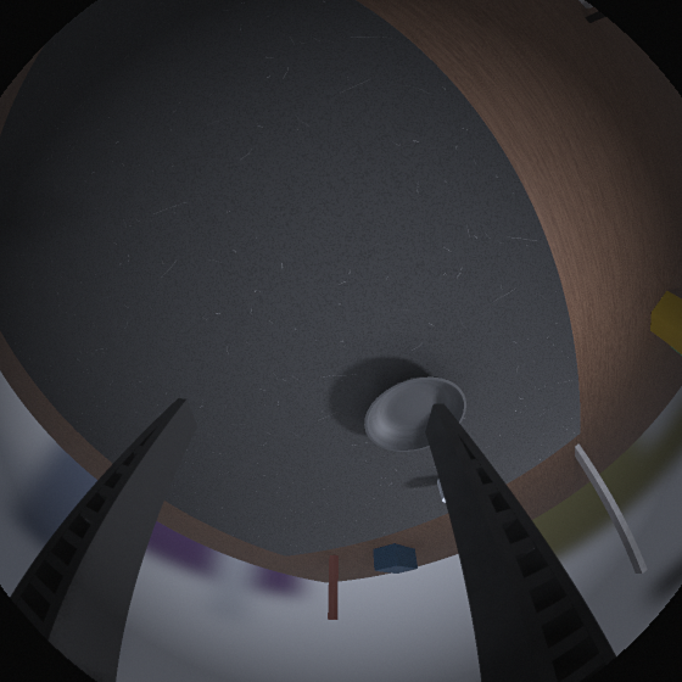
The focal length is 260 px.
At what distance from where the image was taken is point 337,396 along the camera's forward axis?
0.950 ft

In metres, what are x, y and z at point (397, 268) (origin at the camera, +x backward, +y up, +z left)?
(-0.221, 0.064, -0.050)

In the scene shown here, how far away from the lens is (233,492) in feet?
1.36

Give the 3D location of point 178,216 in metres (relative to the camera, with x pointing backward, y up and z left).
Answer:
(-0.192, 0.117, 0.153)

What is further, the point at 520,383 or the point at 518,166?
the point at 518,166

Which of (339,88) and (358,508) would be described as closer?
(339,88)

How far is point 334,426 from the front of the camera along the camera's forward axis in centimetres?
31.4

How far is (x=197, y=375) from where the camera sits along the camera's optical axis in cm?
27.8

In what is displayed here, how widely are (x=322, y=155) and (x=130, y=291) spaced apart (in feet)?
0.81

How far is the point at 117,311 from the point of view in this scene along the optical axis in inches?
9.29

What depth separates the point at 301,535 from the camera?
0.52 metres

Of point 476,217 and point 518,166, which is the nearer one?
point 476,217

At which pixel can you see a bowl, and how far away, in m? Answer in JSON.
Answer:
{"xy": [411, 412], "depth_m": 0.297}

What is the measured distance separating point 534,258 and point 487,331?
0.10m

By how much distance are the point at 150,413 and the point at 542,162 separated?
1524mm

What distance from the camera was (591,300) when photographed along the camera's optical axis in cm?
99.8

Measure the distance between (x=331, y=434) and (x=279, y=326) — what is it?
0.16 metres

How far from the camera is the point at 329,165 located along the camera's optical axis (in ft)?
0.58
